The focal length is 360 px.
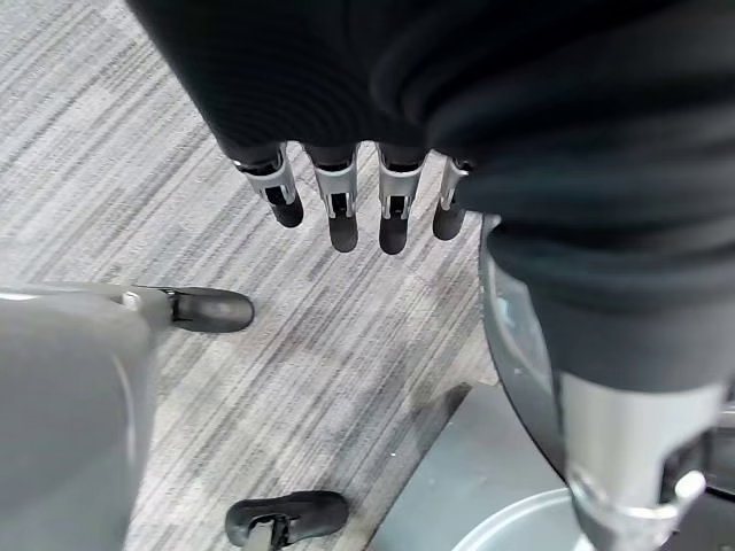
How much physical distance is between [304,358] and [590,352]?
21.24 inches

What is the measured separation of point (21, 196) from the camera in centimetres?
53.3

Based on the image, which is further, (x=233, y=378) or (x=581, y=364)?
(x=233, y=378)

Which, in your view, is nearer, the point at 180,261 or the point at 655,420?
the point at 655,420

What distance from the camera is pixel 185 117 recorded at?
0.567 m

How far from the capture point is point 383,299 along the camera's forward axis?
59.5cm

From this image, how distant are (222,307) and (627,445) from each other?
1.767 feet

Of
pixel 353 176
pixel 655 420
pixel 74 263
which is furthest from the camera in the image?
pixel 74 263

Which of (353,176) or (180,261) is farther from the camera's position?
(180,261)

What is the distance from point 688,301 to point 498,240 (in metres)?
0.028

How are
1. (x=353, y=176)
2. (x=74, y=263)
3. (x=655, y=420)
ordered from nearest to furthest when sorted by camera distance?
(x=655, y=420) → (x=353, y=176) → (x=74, y=263)

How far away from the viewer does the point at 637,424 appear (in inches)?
2.47

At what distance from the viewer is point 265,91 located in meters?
0.072

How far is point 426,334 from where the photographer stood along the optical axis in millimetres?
608

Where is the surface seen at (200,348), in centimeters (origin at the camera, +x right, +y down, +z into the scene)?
(-26.3, 7.8, 54.8)

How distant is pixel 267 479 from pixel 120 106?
2.039 feet

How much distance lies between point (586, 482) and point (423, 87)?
0.084 m

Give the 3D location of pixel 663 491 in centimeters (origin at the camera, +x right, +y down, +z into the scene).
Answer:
(5.7, 3.8, 7.0)

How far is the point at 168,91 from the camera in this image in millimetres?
567

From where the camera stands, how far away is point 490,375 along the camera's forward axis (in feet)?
2.052

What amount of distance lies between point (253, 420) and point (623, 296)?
1.921ft

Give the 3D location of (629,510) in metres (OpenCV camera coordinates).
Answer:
(0.053, 0.044, 0.074)

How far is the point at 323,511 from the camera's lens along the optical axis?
515 mm
